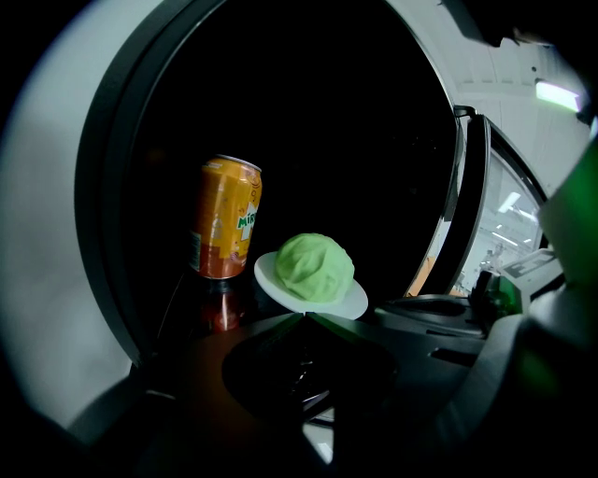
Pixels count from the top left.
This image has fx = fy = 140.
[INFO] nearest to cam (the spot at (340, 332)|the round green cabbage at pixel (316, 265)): spot at (340, 332)
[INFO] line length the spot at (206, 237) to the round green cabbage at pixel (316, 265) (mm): 106
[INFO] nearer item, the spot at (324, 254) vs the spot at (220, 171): spot at (220, 171)
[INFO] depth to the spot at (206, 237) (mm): 109
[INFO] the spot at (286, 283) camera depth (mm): 142
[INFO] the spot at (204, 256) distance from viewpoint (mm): 113
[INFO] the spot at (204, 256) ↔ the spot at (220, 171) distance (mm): 76
